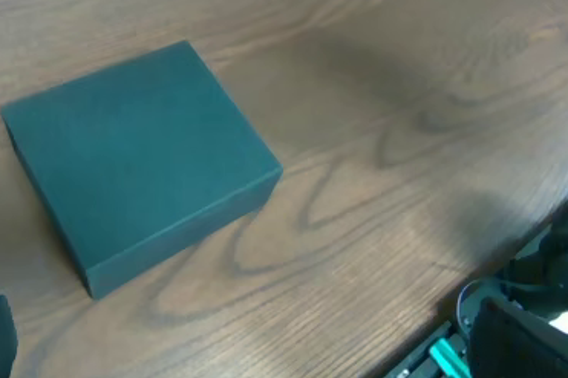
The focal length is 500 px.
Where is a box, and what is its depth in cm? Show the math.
Location: (150, 166)
Edges: (47, 204), (234, 106)
Size in pixels = sqrt((234 - 47)^2 + (204 - 106)^2) = 211 px
True size ≈ 19.9 cm
Depth = focal length * true size / size in pixels = 500 * 19.9 / 211 = 47.2 cm
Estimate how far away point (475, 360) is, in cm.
9.4
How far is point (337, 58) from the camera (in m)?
0.690
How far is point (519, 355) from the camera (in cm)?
7.9
